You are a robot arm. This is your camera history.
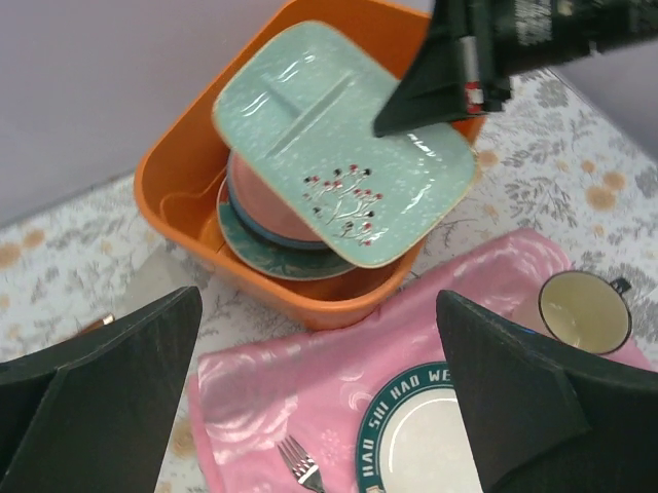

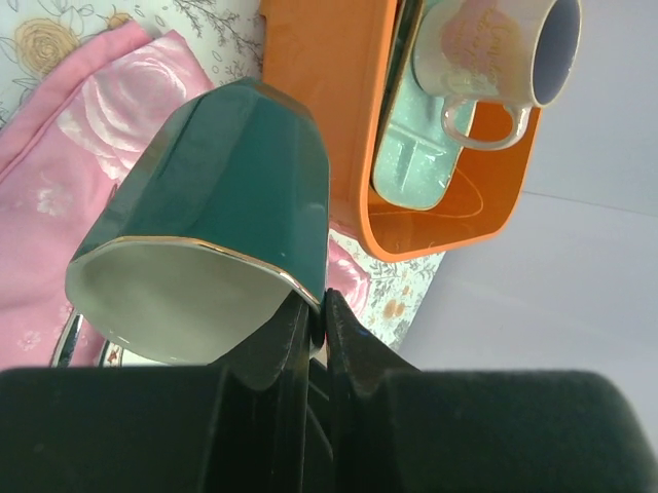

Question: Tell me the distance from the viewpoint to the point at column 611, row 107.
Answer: 57.7 cm

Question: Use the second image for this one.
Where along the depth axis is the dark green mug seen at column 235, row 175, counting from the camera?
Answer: 14.1 cm

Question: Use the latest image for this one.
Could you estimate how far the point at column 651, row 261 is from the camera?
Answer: 70.3 cm

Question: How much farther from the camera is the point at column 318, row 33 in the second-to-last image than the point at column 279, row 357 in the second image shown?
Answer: 27.1 cm

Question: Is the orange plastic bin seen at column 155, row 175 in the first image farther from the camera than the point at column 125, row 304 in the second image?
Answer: yes

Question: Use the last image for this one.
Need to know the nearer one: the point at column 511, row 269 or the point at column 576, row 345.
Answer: the point at column 576, row 345

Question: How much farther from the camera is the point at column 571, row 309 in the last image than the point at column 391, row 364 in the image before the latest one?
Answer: 27.3 cm

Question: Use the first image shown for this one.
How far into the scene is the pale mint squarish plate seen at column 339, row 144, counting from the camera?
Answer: 34.0 cm

